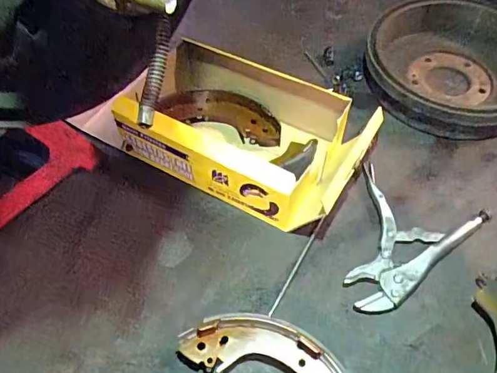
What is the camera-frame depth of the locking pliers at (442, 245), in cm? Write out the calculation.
Opposite edges: (354, 309), (490, 213)
Physical size across the view ≈ 21.5 cm
Size in pixels = √((490 - 354)² + (309 - 213)²) = 166 px
Focal length ≈ 460 px
Distance from the camera = focal length · physical size / size in pixels = 460 · 21.5 / 166 = 59.6 cm
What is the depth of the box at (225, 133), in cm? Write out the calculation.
Opposite edges: (68, 120), (381, 110)
Physical size across the view ≈ 45.3 cm
Size in pixels = √((381 - 68)² + (120 - 110)²) = 313 px
Distance from the camera = focal length · physical size / size in pixels = 460 · 45.3 / 313 = 66.6 cm
